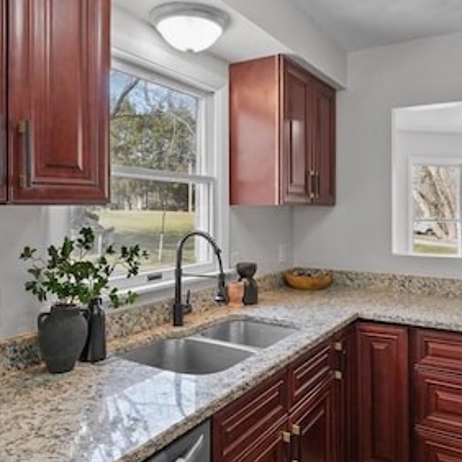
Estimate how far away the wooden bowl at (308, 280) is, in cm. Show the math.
Opposite edges: (283, 278), (333, 280)
Real size ≈ 30.9 cm
Size in pixels = √((333 - 283)² + (280 - 278)²) = 50 px
Focal length ≈ 460 px
Depth = focal length × real size / size in pixels = 460 × 30.9 / 50 = 284.3 cm
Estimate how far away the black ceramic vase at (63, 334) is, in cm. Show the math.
Opposite edges: (62, 303), (62, 373)
Real size ≈ 21.3 cm
Size in pixels = 373 - 303 = 70 px
Depth = focal length × real size / size in pixels = 460 × 21.3 / 70 = 140.0 cm
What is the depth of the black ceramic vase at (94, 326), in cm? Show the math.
Opposite edges: (100, 298), (92, 363)
Real size ≈ 21.7 cm
Size in pixels = √((100 - 92)² + (363 - 298)²) = 65 px
Depth = focal length × real size / size in pixels = 460 × 21.7 / 65 = 153.6 cm
